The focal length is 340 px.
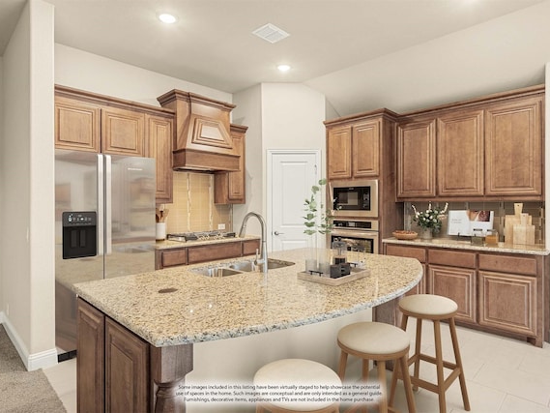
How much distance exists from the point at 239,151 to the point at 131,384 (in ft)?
12.0

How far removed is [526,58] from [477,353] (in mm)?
2855

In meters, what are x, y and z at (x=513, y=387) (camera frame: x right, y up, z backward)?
(1.72, -1.30, -2.44)

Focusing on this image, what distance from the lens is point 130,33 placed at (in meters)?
3.34

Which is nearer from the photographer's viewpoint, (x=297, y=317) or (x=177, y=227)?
(x=297, y=317)

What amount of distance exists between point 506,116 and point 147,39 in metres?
3.78

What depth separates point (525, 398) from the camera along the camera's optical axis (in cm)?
229

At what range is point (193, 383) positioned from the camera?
150 centimetres

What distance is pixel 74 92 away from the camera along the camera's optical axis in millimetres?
3200

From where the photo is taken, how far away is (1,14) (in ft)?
9.84

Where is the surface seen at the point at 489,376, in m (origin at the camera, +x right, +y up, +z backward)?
(1.64, -1.30, -2.59)

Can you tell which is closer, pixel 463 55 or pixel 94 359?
pixel 94 359

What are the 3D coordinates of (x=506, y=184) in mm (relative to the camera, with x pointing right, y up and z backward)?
(2428, 233, -3559)

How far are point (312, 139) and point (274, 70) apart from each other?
1069 mm

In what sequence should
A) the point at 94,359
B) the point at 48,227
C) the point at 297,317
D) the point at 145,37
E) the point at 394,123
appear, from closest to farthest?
the point at 297,317
the point at 94,359
the point at 48,227
the point at 145,37
the point at 394,123

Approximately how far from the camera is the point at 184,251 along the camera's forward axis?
12.4 feet

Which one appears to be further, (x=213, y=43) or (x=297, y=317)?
(x=213, y=43)

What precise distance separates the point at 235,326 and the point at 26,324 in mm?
2593

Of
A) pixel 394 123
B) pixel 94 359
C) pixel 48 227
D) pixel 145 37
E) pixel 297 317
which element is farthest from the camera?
pixel 394 123

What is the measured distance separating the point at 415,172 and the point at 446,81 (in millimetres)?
1093

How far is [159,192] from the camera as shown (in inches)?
153

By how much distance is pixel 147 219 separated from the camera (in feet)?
11.2

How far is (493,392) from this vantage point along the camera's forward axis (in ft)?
7.80
